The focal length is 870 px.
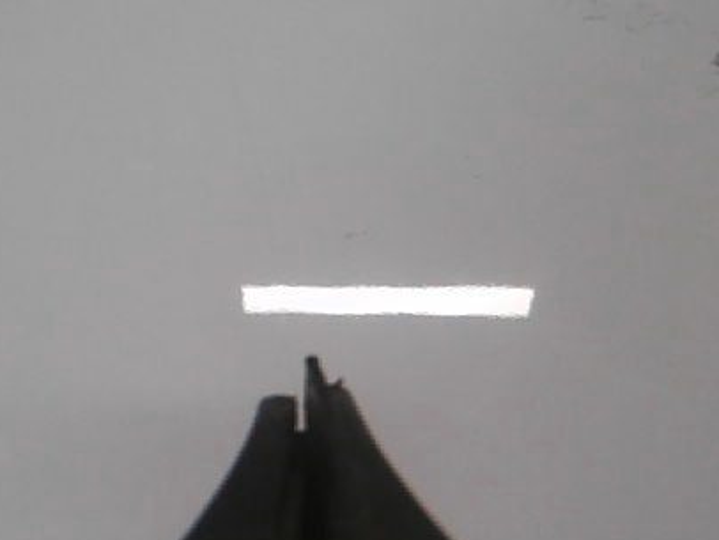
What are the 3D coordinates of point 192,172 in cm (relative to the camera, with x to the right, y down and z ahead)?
(-6.6, -3.8, 34.0)

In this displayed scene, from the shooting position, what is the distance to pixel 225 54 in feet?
1.127

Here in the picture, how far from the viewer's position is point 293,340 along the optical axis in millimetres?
336

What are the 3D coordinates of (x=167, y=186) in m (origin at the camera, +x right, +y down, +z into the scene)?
(-0.076, -0.033, 0.339)

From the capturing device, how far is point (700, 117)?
350mm

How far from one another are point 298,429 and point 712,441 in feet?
0.904

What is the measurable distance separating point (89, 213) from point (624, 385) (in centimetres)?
21.5

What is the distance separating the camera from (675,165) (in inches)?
13.69

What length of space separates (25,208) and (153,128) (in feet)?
0.194

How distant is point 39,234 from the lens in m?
0.335

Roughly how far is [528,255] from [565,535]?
103 mm

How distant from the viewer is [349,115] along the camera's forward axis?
1.128ft

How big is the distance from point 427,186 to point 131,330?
0.128 m

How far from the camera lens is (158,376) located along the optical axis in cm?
33.2

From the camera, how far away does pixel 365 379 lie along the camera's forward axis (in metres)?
0.336

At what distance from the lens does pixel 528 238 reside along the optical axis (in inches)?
13.49

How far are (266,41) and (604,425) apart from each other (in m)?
0.197

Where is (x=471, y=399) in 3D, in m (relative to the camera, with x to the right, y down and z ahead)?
(0.042, 0.048, 0.337)
